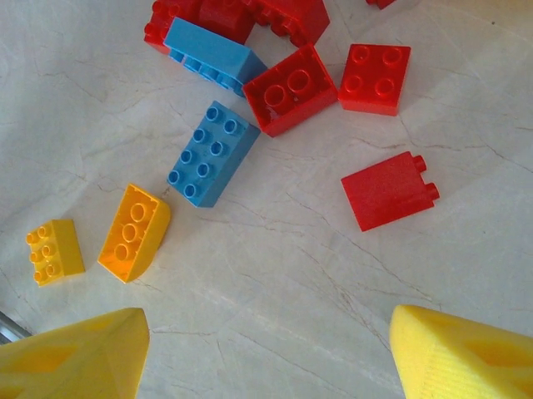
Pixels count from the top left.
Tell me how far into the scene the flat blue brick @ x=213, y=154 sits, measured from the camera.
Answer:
202 millimetres.
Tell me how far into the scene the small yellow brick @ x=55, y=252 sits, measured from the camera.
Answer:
260 millimetres.
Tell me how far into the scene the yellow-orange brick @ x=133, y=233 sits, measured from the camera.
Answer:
233 millimetres.
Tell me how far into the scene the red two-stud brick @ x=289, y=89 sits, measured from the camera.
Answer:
191 millimetres.
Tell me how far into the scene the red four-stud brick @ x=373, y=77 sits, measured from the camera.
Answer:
171 millimetres.
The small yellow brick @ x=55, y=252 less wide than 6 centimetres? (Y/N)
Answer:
Y.
